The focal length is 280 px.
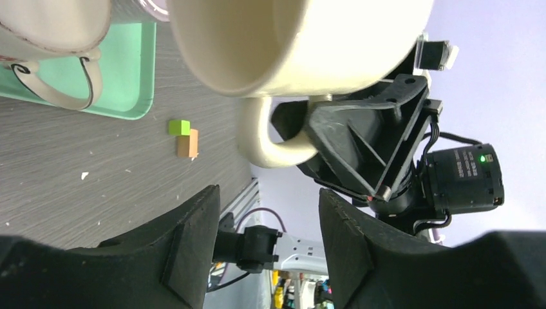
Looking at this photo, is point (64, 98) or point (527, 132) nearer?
point (64, 98)

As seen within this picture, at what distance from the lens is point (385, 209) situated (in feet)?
0.913

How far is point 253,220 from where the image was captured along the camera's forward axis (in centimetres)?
85.2

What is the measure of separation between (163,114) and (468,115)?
0.687 m

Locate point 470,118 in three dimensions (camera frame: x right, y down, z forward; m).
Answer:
(0.479, -0.093, 0.668)

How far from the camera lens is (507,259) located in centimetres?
3.3

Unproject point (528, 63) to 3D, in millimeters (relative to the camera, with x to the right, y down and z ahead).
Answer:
(566, -206, 611)

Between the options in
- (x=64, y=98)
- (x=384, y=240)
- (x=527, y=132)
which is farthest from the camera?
(x=527, y=132)

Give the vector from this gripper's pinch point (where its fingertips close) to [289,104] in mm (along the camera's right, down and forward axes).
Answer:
(12, -49, 18)

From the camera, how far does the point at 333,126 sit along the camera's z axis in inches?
6.17

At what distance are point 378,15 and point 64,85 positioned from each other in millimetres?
319

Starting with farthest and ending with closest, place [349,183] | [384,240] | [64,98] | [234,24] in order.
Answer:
1. [64,98]
2. [349,183]
3. [234,24]
4. [384,240]

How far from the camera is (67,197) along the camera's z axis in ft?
0.981

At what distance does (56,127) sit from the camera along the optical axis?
286 mm

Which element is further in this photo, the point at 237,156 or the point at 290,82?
the point at 237,156

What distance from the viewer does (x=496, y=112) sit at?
65.1cm

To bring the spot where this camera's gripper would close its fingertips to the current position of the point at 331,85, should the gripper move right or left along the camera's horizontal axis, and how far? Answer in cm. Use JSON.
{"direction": "right", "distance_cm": 2.9}

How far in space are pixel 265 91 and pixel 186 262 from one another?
0.069 meters

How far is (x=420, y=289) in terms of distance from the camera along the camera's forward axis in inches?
2.05

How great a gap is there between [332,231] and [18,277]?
0.094 metres

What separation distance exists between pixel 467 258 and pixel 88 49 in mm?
242

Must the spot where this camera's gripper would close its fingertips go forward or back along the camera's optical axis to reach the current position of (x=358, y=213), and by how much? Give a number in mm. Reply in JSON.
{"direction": "back", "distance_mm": 50}

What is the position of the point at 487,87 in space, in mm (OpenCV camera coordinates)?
(500, -160, 642)

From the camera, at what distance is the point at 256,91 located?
4.36 inches

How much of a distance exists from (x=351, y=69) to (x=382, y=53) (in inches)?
0.72

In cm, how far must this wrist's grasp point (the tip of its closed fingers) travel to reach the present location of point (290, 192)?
72.6

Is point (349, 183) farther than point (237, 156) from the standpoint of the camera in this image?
No
